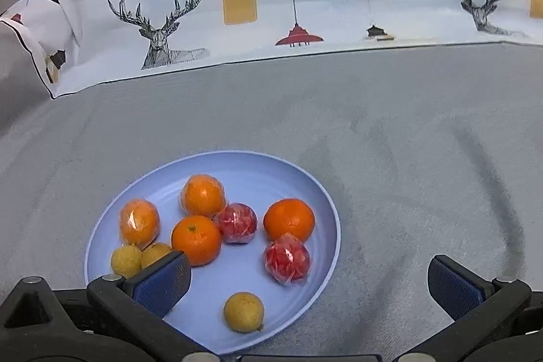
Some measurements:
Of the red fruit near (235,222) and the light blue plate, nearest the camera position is the red fruit.
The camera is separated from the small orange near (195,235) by 10.1 inches.
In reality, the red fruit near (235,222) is 1.2 inches wide.
